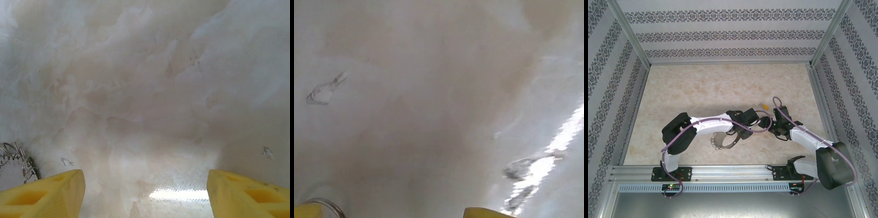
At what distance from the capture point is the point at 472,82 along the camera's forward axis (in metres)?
0.124

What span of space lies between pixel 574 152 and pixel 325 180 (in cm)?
8.7

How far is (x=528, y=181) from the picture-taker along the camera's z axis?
0.424 ft

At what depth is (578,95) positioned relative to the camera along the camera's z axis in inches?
4.99

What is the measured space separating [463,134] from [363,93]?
37 mm

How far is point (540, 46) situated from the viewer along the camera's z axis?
0.406 feet

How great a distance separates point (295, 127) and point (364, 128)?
0.025 metres

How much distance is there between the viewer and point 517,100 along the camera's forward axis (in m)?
0.125

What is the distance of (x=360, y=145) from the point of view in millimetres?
124

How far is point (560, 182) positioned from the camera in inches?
5.12

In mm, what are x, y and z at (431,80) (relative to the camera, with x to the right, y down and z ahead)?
(-3, -10, 122)

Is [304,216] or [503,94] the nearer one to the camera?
[304,216]

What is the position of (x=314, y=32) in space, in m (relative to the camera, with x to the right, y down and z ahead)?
(-0.043, -0.026, 0.117)

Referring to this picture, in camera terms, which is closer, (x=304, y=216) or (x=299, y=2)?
(x=304, y=216)

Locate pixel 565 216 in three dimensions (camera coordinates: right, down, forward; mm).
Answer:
(43, 37, 132)

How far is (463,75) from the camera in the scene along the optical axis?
4.85 inches

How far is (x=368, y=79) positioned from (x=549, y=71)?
61 mm

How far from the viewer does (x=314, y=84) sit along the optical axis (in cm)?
12.0
